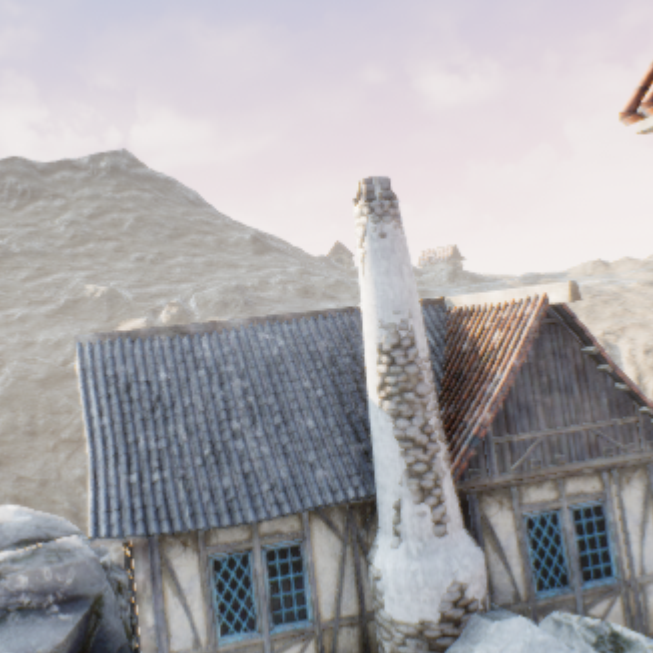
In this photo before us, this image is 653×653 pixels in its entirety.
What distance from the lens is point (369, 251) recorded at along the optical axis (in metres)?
10.5

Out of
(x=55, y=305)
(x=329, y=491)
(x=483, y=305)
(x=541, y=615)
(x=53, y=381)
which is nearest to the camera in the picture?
(x=329, y=491)

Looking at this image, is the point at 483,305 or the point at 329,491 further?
the point at 483,305

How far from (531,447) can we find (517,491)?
0.76m

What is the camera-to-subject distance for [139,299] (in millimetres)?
68705

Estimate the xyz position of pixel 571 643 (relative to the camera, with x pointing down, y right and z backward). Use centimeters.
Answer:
(428, 321, -1010)

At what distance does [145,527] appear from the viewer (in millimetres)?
9587

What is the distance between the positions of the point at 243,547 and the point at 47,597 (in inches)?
150

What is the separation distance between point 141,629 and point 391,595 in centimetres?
381

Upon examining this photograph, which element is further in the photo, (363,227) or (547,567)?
(547,567)

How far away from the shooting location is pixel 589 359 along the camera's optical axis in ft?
39.4

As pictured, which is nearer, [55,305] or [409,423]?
[409,423]

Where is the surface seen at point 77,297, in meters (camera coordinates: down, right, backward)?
(-3.17, -27.55, -66.94)

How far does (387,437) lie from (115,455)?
434cm

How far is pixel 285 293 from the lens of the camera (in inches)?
2981

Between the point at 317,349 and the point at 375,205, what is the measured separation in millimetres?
3404

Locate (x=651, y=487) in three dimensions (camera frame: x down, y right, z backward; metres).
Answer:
(2.64, 5.36, -12.51)

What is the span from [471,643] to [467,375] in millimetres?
4271

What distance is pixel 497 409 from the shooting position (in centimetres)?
1135

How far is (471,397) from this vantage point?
11.6 metres

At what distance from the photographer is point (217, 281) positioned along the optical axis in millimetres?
78077

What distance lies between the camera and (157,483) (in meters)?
10.1

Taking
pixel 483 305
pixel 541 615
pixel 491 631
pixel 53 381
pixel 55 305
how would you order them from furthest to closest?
pixel 55 305 → pixel 53 381 → pixel 483 305 → pixel 541 615 → pixel 491 631
